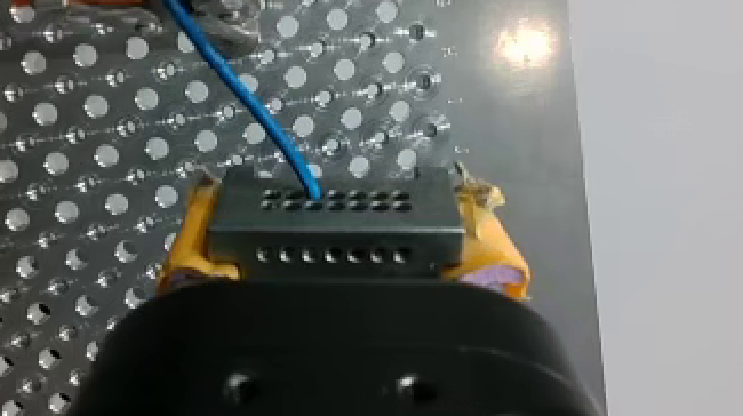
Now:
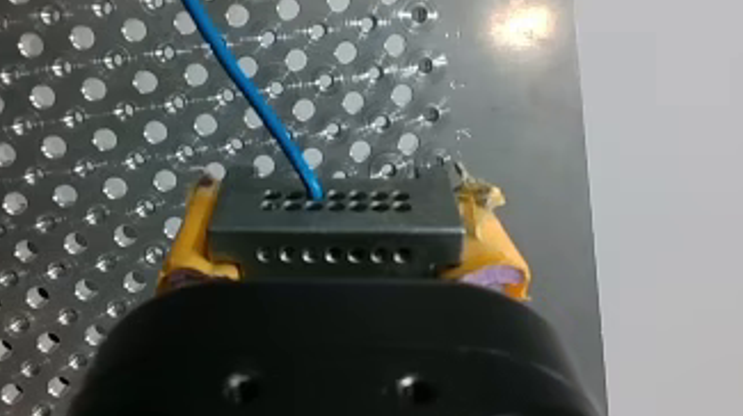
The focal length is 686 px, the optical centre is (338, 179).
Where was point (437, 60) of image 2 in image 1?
[434, 77]
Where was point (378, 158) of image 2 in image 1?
[377, 174]
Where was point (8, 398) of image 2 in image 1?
[8, 415]
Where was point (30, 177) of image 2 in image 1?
[33, 193]
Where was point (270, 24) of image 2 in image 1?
[271, 41]
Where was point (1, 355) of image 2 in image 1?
[2, 371]
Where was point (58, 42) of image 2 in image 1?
[61, 60]
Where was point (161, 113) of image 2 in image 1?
[162, 129]
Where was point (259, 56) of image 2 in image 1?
[259, 73]
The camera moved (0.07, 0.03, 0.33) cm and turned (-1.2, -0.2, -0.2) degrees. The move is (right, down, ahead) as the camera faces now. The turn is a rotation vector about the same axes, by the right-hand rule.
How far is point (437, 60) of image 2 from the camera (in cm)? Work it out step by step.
In image 1: (434, 77)
Lens distortion: small
Without the rotation = (434, 77) rotated by (1.2, 0.2, 0.2) degrees = (437, 63)
Parallax in y = 63 - 60 = 3 px, too small to triangulate
Depth by eye ~ 30.1 cm
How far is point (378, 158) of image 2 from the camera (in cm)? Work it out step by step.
In image 1: (377, 174)
Lens distortion: small
Without the rotation = (377, 174) rotated by (1.2, 0.2, 0.2) degrees = (379, 160)
Parallax in y = 160 - 158 = 2 px, too small to triangulate
Depth by eye ~ 30.9 cm
